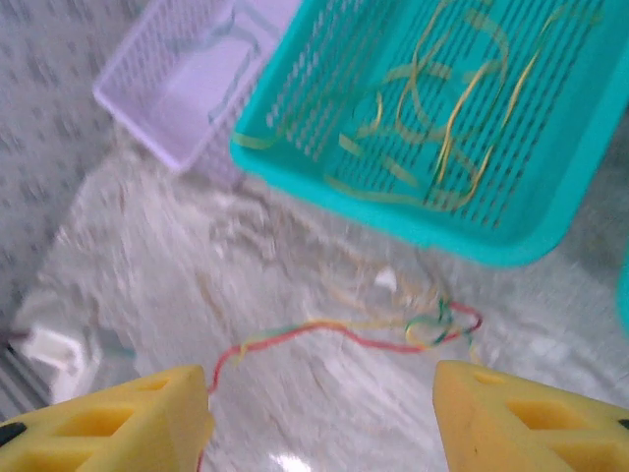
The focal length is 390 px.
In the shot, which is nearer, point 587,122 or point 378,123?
point 587,122

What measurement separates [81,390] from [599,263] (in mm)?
358

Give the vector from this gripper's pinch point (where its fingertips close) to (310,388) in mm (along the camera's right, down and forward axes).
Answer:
(-6, 103, 255)

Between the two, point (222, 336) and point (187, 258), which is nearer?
point (222, 336)

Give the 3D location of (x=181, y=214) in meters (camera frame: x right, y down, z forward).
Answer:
(-0.171, -0.027, 0.487)

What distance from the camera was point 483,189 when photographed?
323mm

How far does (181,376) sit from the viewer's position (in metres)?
0.083

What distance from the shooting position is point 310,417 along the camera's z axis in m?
0.341

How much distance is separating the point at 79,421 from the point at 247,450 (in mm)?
335

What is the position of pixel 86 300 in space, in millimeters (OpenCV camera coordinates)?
(-313, 88, 521)

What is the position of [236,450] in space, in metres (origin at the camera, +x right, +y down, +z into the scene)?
(-0.076, 0.204, 0.363)

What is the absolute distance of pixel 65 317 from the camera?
0.532 metres

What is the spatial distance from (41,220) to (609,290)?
757mm

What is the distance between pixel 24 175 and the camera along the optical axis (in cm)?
59.0

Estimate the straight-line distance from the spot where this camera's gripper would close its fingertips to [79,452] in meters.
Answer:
0.051

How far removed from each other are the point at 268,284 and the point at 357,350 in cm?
11.6

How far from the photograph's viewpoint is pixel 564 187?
0.203m

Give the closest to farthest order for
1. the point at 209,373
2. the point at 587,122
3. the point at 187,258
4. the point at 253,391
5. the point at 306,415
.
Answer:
the point at 587,122 → the point at 306,415 → the point at 253,391 → the point at 209,373 → the point at 187,258

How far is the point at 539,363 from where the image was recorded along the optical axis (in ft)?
0.910

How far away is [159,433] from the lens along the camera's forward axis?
6.9 cm

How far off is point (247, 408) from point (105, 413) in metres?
0.328

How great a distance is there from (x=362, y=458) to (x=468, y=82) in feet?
1.136

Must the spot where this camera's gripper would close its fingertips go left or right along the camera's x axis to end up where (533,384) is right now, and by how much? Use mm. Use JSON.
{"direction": "right", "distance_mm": 42}

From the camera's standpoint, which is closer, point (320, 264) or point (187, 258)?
point (320, 264)

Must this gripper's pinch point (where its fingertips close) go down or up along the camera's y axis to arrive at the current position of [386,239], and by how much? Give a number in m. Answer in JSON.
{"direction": "up", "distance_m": 0.033}

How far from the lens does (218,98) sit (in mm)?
514

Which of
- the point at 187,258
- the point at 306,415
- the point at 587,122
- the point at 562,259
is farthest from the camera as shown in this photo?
the point at 187,258
